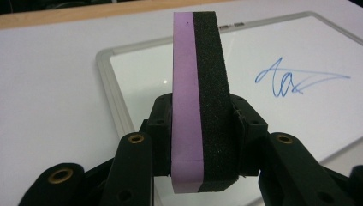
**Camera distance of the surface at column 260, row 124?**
7.1cm.

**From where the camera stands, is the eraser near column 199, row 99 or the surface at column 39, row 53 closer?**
The eraser near column 199, row 99.

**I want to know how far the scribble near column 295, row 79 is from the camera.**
26.3cm.

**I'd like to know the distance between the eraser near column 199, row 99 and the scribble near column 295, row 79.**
23.3cm.

